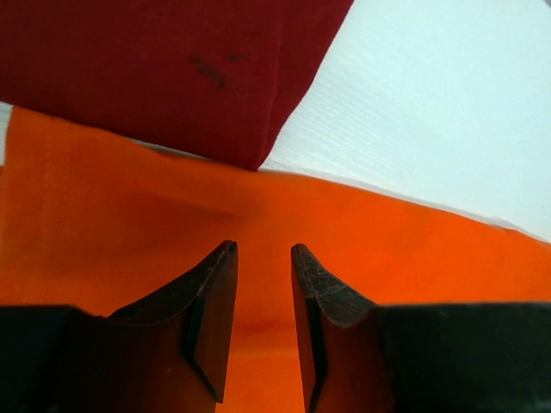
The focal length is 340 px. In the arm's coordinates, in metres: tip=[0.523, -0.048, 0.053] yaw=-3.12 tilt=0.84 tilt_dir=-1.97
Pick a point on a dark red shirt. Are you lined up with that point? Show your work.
Dark red shirt: pixel (155, 69)
Where the gripper would land if it went straight down: (245, 236)
Gap right in the picture ≈ -0.041 m
Gap up in the picture ≈ 0.075 m
Picture right, in the arm's axes = (cos(yaw), sin(yaw)) = (cos(-3.12), sin(-3.12)) = (-1.000, -0.022)
Picture up, in the arm's axes = (-sin(yaw), cos(yaw)) = (0.022, -1.000)
Move = gap right * picture right + gap up * picture up = -0.041 * (-1.000, -0.022) + 0.075 * (0.022, -1.000) = (0.043, -0.074) m
Goal = tip + move = (0.523, -0.048) + (0.043, -0.074) = (0.566, -0.122) m
Length of the move = sqrt(0.043^2 + (-0.074)^2) = 0.086 m
Lined up (within 0.02 m)? 0.086 >= 0.02, so no
